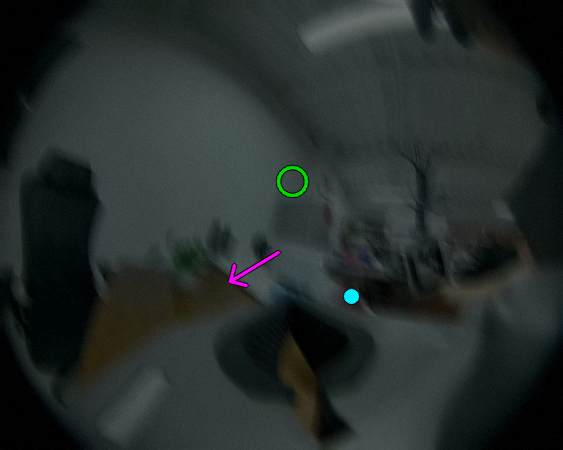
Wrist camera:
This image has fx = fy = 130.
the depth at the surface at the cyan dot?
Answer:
Approximately 0.20 meters
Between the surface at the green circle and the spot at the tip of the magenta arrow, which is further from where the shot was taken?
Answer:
The surface at the green circle
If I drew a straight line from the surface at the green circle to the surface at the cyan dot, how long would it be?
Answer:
Approximately 1.67 meters
